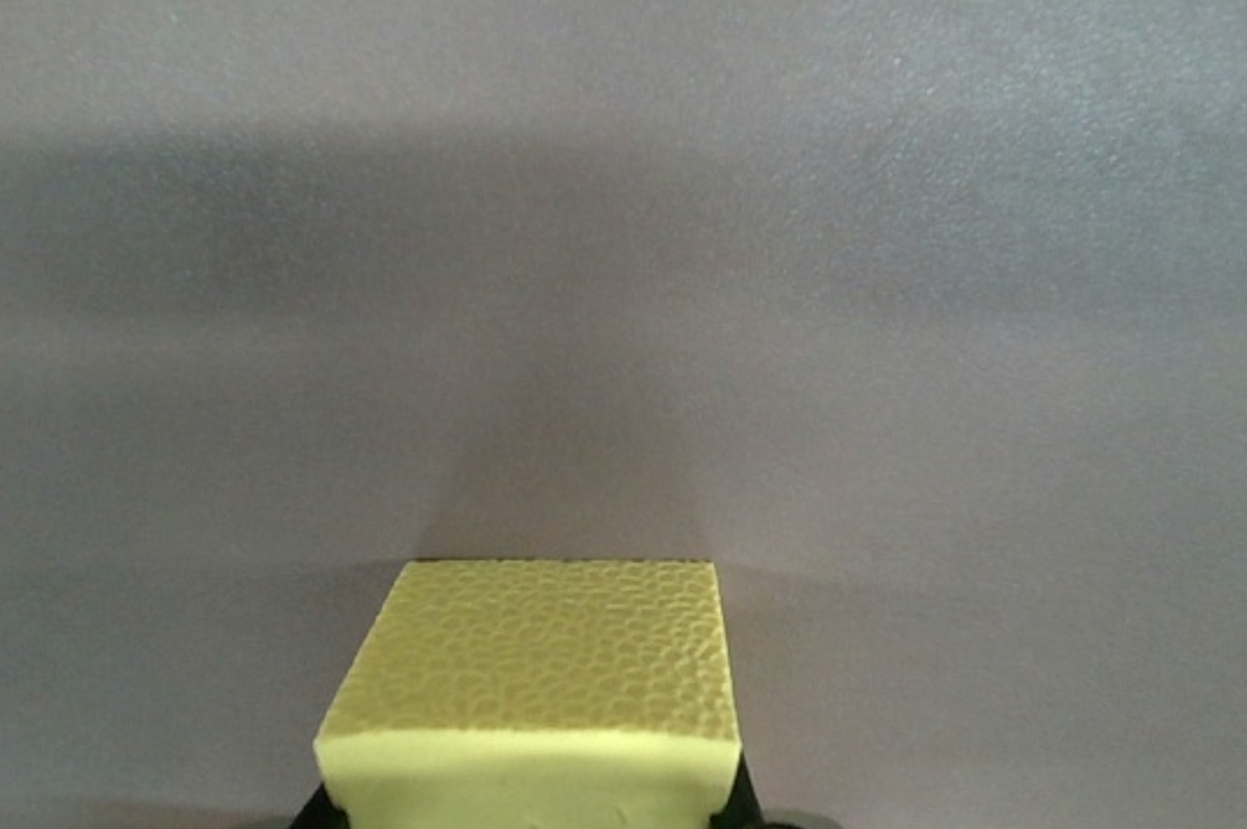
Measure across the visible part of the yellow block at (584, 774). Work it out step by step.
Real size ≈ 5.7 cm
Edge pixels: (323, 774), (733, 774)
Size in pixels = 733 - 323 = 410 px
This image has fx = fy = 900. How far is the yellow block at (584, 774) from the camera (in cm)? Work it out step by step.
Depth = focal length × real size / size in pixels = 900 × 5.7 / 410 = 12.5 cm
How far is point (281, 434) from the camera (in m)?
0.173
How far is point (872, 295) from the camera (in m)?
0.159
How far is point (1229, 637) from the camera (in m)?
0.174
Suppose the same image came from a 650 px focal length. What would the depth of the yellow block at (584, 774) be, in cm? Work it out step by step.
Depth = focal length × real size / size in pixels = 650 × 5.7 / 410 = 9.0 cm
